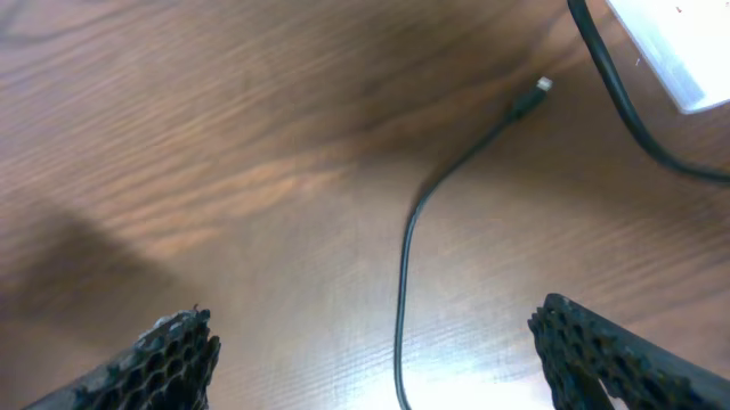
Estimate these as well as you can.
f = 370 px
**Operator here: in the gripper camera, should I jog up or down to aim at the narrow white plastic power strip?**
up

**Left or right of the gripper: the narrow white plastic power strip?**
right

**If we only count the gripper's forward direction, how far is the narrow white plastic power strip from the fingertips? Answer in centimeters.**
16.7

